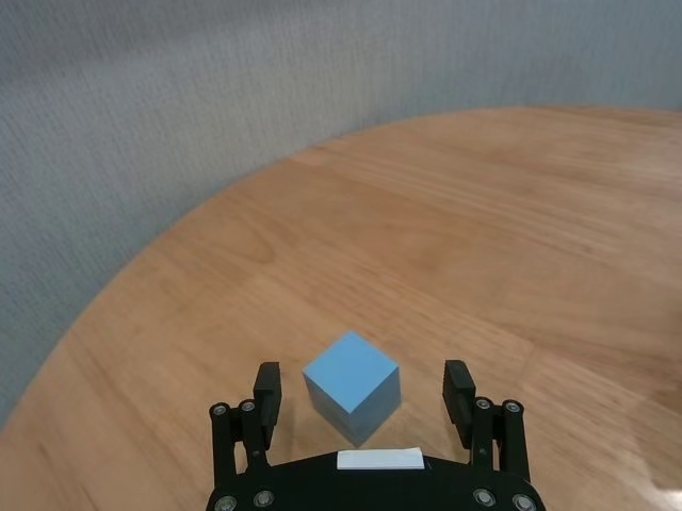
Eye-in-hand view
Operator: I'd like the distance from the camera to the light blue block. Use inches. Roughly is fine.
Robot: 7in
